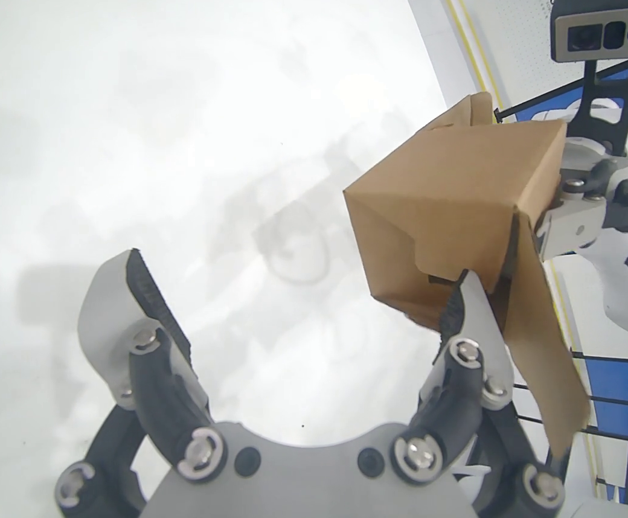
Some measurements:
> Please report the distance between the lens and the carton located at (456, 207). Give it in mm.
112 mm
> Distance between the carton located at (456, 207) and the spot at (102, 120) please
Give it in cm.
23.0 cm
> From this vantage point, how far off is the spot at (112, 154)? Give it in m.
0.194 m
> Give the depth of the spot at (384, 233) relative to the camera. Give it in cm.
15.1 cm
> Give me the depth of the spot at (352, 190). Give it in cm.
15.0 cm
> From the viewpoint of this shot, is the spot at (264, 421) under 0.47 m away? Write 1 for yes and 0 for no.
1
